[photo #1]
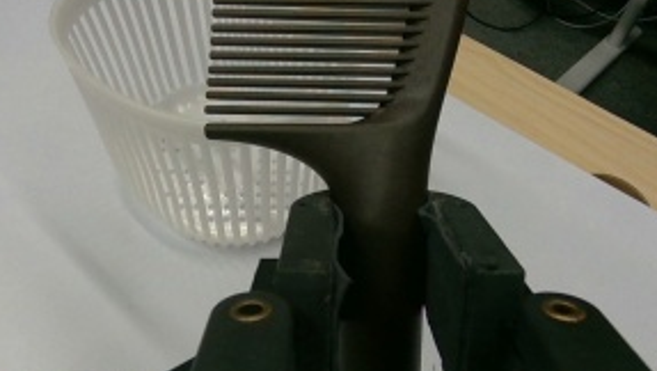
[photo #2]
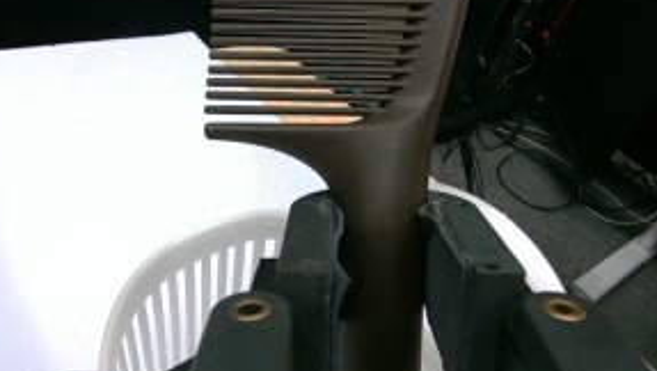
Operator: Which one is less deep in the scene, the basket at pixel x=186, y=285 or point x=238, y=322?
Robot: Point x=238, y=322
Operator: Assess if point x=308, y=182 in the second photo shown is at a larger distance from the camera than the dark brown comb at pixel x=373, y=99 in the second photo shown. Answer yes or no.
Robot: Yes
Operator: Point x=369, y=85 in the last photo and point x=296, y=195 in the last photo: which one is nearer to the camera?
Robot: Point x=369, y=85 in the last photo
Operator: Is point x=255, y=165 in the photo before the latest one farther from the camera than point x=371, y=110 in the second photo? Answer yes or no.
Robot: Yes
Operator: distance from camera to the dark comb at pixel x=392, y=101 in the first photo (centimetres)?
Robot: 8.0 cm
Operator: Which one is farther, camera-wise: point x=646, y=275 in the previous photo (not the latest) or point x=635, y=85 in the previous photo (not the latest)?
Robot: Point x=635, y=85 in the previous photo (not the latest)
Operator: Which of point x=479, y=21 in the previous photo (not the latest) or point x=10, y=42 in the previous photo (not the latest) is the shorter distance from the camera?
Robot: Point x=10, y=42 in the previous photo (not the latest)
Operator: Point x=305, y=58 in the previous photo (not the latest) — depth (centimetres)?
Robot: 8.4 cm
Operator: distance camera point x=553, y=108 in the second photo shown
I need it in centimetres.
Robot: 163.8 cm
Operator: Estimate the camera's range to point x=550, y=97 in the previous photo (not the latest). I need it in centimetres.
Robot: 37.9 cm
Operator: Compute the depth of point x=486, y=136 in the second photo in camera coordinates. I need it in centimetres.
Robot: 171.8 cm
